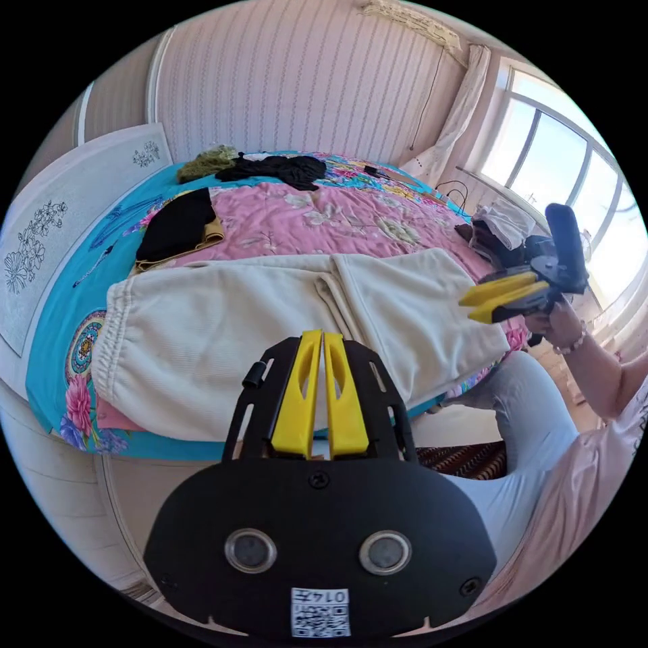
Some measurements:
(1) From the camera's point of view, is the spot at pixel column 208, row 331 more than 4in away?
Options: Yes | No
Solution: Yes
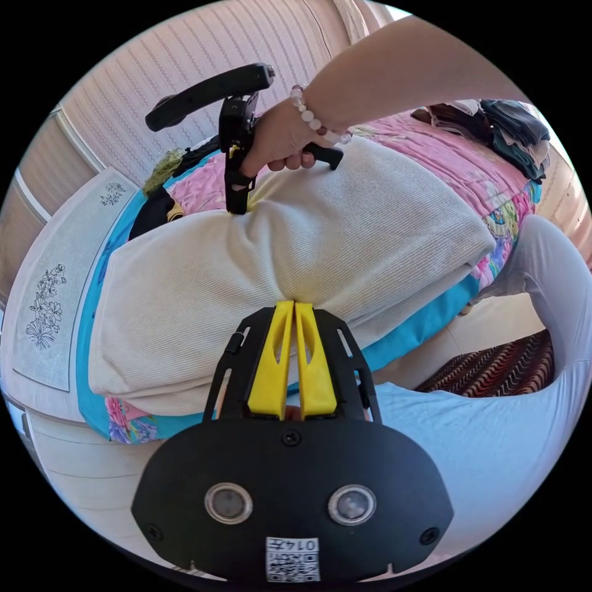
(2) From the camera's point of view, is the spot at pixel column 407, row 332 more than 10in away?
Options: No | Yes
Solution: No
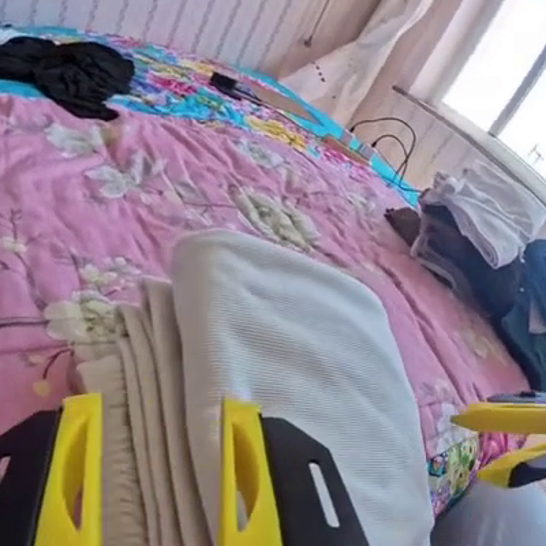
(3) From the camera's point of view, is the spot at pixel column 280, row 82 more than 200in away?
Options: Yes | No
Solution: No
